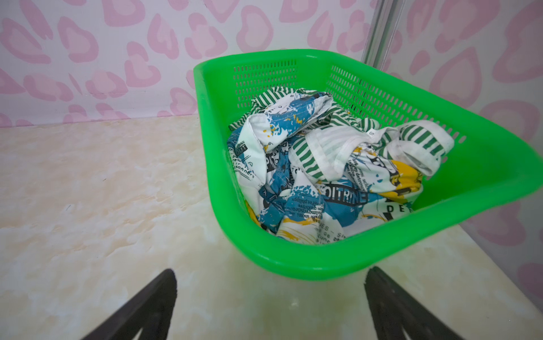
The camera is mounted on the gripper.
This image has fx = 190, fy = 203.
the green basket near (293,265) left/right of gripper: right
